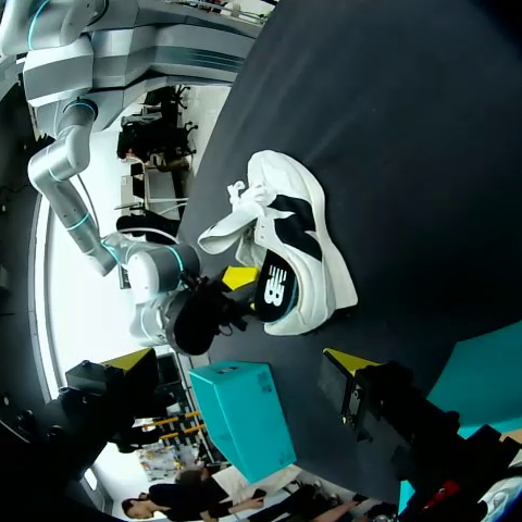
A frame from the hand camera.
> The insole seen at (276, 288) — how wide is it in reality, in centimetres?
Roughly 4.9 cm.
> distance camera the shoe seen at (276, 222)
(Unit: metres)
Roughly 0.281 m.
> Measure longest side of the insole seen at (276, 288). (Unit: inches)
Roughly 2.9 in.
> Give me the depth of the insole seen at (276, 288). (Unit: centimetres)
Roughly 26.7 cm.
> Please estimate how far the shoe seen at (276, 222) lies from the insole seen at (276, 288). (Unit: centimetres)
Roughly 8.2 cm.
